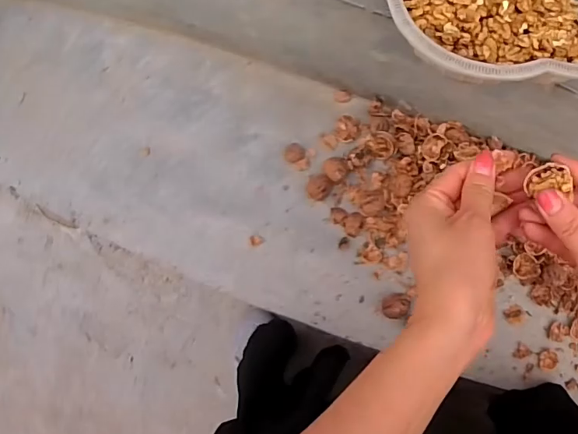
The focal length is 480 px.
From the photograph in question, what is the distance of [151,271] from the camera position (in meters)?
0.763

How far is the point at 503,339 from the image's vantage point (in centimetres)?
55.3

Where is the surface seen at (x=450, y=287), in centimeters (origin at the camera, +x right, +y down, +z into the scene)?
(8.7, 3.8, 24.6)

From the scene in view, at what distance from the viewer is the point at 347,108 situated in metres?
0.624

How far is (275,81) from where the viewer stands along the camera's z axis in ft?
2.101

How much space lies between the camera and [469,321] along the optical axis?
242mm

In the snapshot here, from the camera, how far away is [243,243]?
2.006ft

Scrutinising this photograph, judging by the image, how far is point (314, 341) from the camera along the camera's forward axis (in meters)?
0.624

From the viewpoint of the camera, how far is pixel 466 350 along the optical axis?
0.806 feet

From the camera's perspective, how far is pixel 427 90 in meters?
0.543
